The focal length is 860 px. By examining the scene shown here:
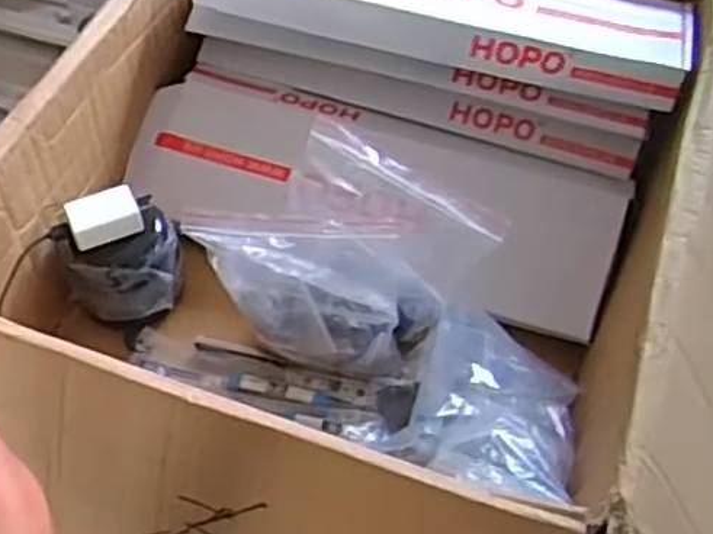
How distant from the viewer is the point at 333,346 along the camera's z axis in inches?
24.97

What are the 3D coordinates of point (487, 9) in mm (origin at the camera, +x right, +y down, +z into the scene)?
(109, -216, 745)

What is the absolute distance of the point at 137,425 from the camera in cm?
48.5

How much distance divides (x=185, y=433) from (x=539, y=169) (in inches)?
17.27

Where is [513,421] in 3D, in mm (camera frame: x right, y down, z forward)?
(104, 104, 570)

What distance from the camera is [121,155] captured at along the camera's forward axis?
0.772 m

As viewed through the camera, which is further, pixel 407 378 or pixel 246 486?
pixel 407 378

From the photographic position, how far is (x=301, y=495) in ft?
1.534

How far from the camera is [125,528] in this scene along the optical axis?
1.700 ft

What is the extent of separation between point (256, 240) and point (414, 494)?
0.760 ft

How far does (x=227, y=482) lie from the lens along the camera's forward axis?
18.89 inches

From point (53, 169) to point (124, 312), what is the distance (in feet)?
0.413

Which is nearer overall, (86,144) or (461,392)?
(461,392)

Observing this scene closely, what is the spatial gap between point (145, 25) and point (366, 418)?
38.6cm

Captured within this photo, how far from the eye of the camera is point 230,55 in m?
0.822

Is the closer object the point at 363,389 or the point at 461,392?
the point at 461,392

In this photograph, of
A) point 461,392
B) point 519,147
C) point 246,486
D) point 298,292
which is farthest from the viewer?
point 519,147

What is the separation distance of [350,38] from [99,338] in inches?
13.25

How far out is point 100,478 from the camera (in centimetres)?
50.9

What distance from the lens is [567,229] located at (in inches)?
29.53

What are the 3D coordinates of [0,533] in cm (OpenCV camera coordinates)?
(-11.9, 8.9, 27.5)

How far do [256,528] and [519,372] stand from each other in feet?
0.720

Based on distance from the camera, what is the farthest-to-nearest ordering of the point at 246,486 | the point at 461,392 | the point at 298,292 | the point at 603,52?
the point at 603,52 → the point at 298,292 → the point at 461,392 → the point at 246,486
